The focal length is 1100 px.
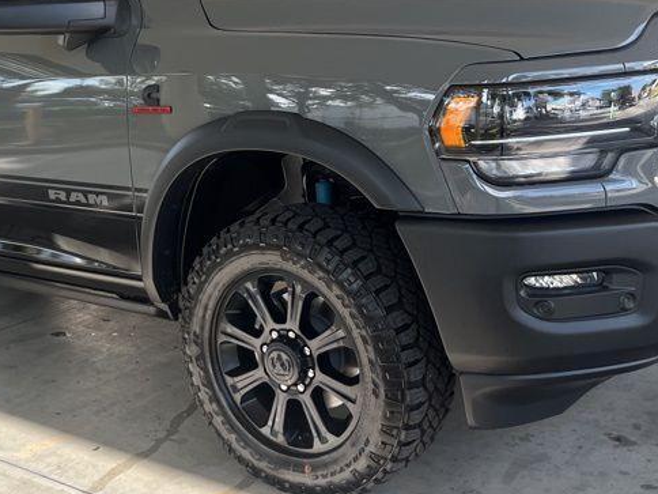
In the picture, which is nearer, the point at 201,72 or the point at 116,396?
the point at 201,72

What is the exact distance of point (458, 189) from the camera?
2791mm

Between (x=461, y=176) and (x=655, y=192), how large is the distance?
491mm

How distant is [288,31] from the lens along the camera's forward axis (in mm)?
3101

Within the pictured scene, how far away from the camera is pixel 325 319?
3261 millimetres

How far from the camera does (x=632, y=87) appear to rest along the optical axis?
109 inches

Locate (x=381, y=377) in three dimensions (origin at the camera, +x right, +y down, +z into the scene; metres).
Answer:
(0.14, 0.35, 3.05)

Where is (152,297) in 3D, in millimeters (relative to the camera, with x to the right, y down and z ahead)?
(-581, 166, 3599)

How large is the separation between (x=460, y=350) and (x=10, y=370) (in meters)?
2.44

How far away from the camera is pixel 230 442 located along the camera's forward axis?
136 inches

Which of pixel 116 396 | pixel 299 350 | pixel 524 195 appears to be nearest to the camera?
pixel 524 195

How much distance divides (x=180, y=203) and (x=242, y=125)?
0.43 m

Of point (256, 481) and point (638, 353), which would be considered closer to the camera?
point (638, 353)

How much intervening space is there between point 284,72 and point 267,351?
85 cm

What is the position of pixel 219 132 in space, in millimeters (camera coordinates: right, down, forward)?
(-318, -332, 3164)

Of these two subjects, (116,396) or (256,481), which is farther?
(116,396)

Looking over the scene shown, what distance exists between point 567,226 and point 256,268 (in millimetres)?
938

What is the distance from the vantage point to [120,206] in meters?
3.55

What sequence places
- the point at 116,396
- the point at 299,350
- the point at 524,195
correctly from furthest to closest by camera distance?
the point at 116,396 → the point at 299,350 → the point at 524,195

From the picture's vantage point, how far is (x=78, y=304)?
568cm

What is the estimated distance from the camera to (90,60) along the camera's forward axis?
3.52 metres

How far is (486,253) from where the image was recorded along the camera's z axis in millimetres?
2751

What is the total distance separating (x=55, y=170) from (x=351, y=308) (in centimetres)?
127
